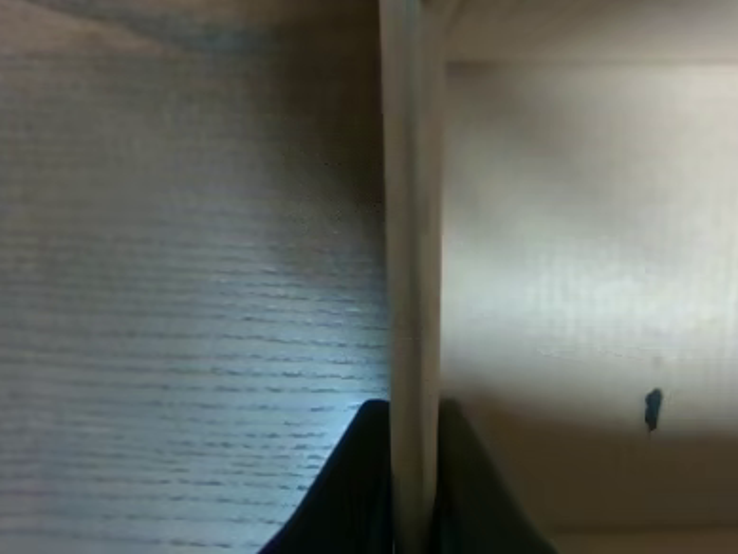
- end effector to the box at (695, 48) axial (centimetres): 9
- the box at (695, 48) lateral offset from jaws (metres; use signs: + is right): 0.07
